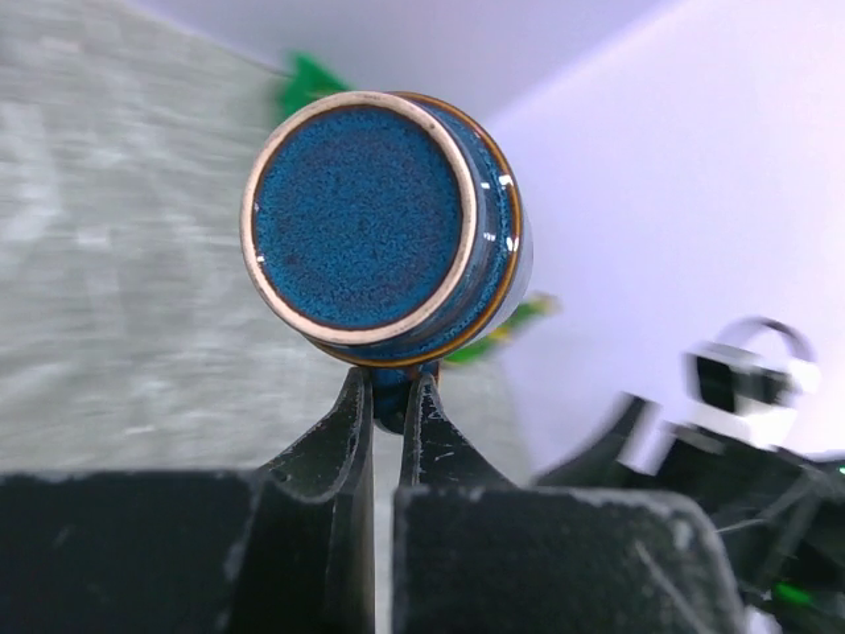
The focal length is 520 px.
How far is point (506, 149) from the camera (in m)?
0.921
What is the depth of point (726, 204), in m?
0.723
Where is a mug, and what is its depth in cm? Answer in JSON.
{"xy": [386, 231], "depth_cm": 10.2}
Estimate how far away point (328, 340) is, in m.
0.103
